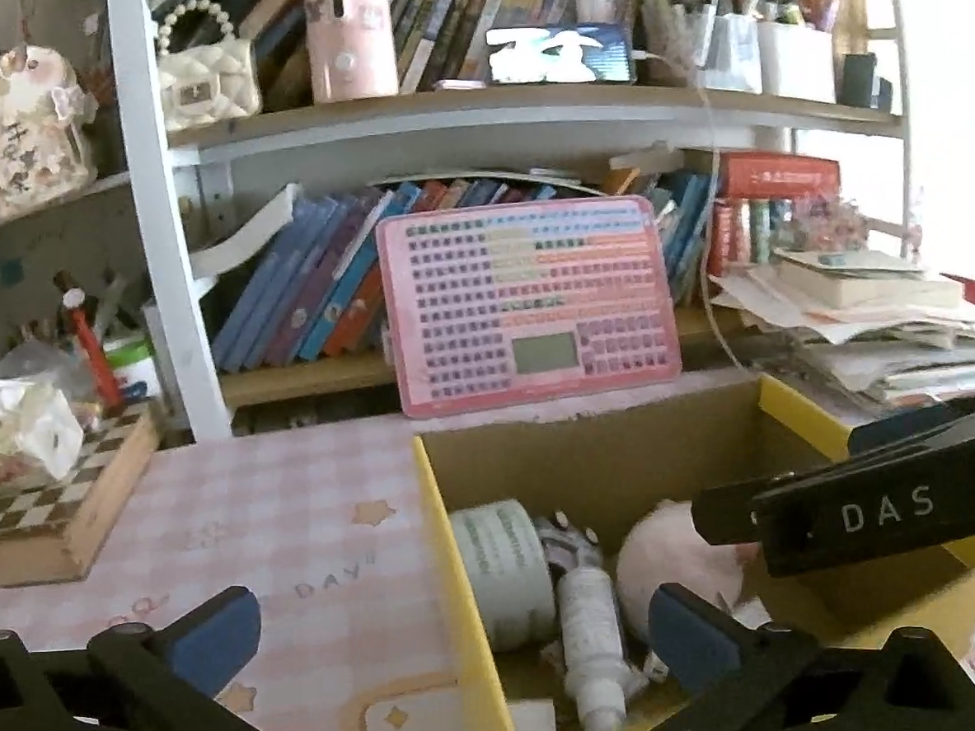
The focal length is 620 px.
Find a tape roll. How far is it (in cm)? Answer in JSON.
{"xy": [497, 541], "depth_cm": 30.9}
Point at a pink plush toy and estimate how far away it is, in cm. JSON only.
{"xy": [662, 549], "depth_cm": 30.3}
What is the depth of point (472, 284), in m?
0.64
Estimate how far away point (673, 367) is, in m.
0.66
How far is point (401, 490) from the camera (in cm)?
51.7
